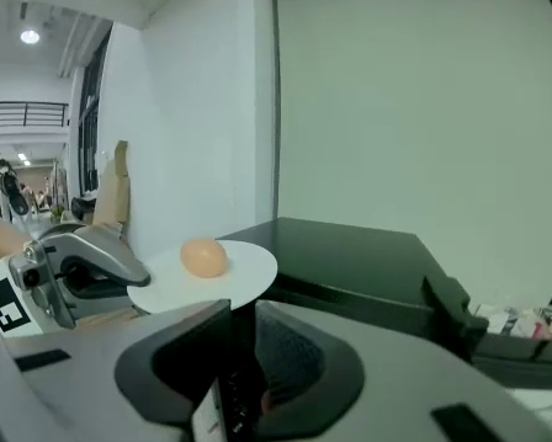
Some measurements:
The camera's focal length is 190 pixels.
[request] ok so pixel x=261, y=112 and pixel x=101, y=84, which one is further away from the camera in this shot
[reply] pixel x=101, y=84
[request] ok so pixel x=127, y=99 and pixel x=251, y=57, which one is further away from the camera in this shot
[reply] pixel x=127, y=99
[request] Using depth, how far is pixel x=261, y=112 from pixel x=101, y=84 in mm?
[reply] 2652
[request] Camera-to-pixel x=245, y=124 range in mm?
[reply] 712
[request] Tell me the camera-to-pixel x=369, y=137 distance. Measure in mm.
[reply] 705
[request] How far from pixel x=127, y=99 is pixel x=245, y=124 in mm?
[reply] 1410
